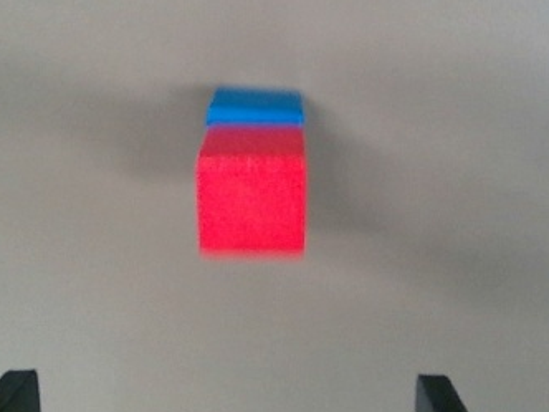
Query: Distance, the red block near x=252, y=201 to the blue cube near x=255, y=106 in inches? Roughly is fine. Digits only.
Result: 3
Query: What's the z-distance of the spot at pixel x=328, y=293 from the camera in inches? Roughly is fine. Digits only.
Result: 17
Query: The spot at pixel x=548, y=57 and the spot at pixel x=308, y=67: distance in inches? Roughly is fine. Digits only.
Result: 5
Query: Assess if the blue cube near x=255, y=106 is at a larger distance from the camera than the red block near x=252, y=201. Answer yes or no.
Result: yes
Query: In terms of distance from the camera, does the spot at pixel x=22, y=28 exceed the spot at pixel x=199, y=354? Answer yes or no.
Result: no
